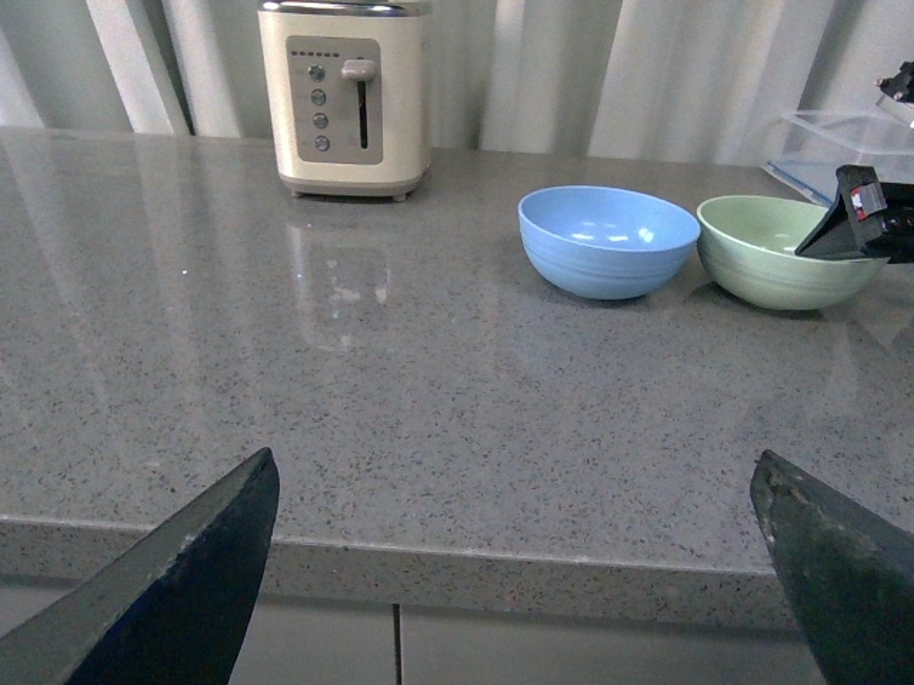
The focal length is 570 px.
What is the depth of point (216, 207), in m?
0.56
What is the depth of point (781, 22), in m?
0.69
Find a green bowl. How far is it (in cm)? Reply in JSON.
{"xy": [781, 277], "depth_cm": 38.0}
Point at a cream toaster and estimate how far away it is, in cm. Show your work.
Location: (344, 63)
Edge pixels: (269, 99), (427, 99)
Apparent size = 427 - 269 = 158 px
Real size: about 15.0 cm
Depth = focal length * real size / apparent size = 570 * 15.0 / 158 = 54.1 cm
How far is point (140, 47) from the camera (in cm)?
73.8
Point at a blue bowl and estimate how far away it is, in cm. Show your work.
Location: (610, 257)
Edge pixels: (523, 242), (694, 242)
Apparent size = 694 - 523 = 171 px
Real size: about 11.5 cm
Depth = focal length * real size / apparent size = 570 * 11.5 / 171 = 38.3 cm
